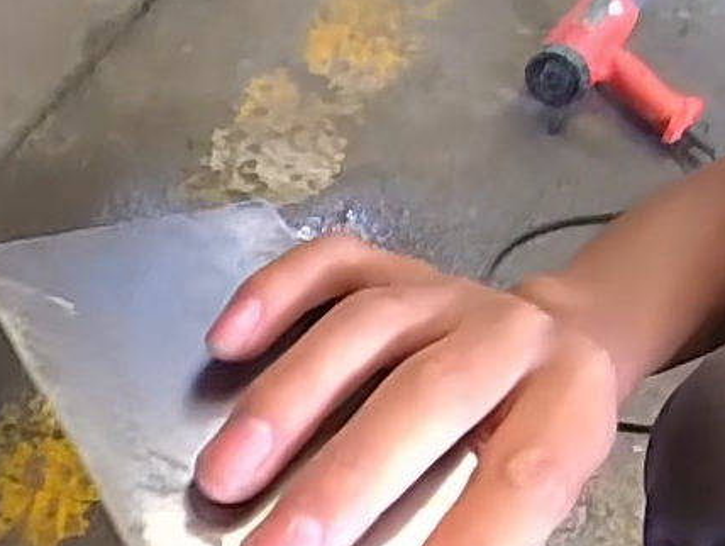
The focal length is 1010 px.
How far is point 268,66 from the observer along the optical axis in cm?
122.4

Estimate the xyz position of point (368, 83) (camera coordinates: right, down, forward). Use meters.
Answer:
(0.007, -0.221, 1.197)

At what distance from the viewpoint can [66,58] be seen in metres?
1.28

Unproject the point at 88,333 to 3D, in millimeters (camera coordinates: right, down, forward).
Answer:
(-57, 12, 212)

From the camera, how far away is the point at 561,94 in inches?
44.54

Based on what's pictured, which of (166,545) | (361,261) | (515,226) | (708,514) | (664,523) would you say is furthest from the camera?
(515,226)

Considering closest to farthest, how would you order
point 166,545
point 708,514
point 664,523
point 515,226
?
point 166,545
point 708,514
point 664,523
point 515,226

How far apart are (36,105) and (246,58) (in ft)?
0.81

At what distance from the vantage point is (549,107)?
1.15 meters

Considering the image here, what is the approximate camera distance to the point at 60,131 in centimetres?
114.0

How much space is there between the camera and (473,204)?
41.65 inches

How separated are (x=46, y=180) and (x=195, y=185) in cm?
16.6

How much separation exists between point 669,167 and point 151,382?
3.087 ft

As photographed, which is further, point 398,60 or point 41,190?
point 398,60

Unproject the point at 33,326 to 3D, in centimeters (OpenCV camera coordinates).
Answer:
(-6.7, 1.1, 20.8)

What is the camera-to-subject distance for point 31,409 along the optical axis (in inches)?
34.50

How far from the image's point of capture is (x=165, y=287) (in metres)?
0.23

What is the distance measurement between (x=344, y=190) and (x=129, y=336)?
867 mm

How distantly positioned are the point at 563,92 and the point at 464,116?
0.12 meters

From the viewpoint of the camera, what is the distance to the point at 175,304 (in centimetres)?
22.7

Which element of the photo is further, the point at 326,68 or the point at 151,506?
the point at 326,68

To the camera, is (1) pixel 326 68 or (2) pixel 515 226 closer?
(2) pixel 515 226

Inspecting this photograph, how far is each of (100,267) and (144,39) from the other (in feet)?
3.58
